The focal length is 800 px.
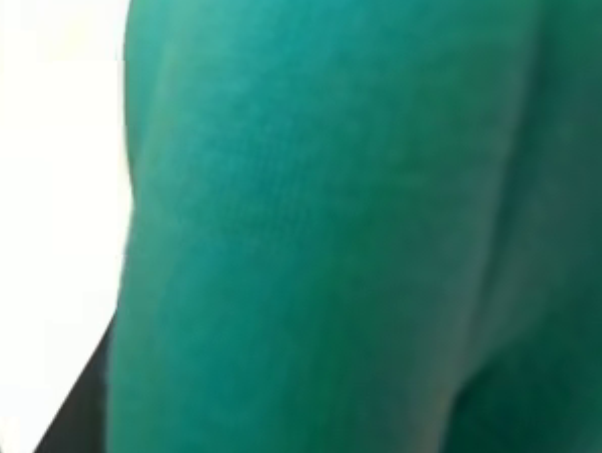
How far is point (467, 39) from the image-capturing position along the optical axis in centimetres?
5.5

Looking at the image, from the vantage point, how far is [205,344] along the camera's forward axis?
54 mm

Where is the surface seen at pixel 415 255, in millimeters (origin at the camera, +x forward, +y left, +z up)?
(55, -7, -2)

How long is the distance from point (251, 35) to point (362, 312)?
2.0 cm

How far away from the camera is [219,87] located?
5.4cm

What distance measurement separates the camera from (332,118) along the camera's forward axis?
5.3 cm

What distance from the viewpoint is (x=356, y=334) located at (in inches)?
2.15

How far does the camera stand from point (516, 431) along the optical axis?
0.068m

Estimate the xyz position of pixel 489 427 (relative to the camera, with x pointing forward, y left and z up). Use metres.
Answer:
(0.067, -0.015, -0.016)

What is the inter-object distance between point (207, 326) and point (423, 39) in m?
0.024

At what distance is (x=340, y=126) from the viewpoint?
2.10 inches

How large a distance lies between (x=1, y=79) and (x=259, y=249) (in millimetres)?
402

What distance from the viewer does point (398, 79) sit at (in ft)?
0.176

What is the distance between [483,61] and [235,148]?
1.7 centimetres

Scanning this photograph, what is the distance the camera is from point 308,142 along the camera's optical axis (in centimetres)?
5.3

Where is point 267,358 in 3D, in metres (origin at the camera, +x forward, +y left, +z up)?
(0.053, 0.002, -0.009)
